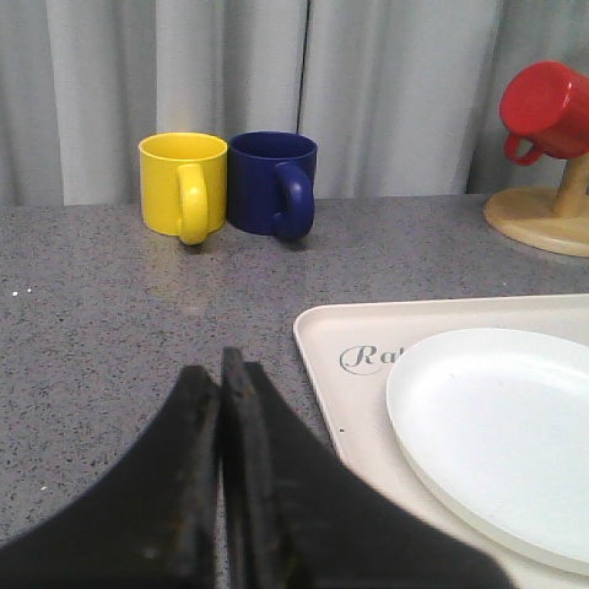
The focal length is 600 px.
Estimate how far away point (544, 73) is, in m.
0.518
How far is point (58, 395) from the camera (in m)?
0.390
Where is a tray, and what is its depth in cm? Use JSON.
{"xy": [352, 344], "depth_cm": 44.2}
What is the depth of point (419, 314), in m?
0.474
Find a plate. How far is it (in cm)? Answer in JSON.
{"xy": [500, 411], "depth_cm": 38.0}
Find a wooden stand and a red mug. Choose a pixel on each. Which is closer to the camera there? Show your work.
Wooden stand: pixel (562, 221), depth ≈ 61.0 cm
Red mug: pixel (554, 107), depth ≈ 50.7 cm
Depths: 50.7 < 61.0
Closer: red mug
